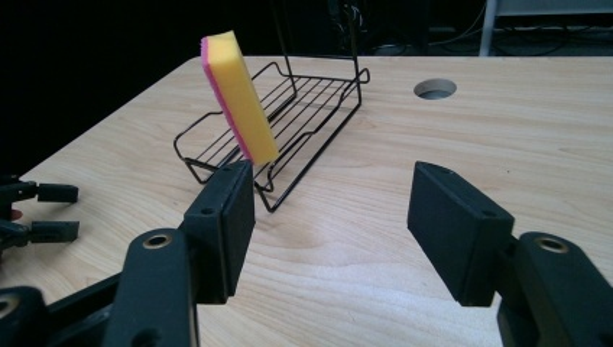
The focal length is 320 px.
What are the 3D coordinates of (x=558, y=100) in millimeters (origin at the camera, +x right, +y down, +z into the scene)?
(261, -75, 322)

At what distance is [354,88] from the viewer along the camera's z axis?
17.31 inches

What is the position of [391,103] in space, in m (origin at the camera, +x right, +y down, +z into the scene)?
(0.106, -0.087, 0.391)

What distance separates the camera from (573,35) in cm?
161.9

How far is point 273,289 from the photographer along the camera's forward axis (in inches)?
9.77

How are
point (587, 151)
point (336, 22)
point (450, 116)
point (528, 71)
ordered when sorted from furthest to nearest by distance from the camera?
point (336, 22), point (528, 71), point (450, 116), point (587, 151)

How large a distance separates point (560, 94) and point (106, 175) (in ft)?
1.850

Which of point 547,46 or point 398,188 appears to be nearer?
point 398,188

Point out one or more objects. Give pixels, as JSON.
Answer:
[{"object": "black wire rack", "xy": [318, 93]}]

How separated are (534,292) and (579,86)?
385 millimetres

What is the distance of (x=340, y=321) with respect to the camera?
0.218 metres

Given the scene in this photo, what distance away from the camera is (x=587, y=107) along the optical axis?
30.5cm

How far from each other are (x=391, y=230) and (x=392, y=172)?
2.68 inches

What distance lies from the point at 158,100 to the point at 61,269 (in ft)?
1.154

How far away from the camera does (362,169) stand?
1.046 ft

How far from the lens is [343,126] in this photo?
1.246ft

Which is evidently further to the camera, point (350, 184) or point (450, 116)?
point (450, 116)

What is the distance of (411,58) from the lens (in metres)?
0.461
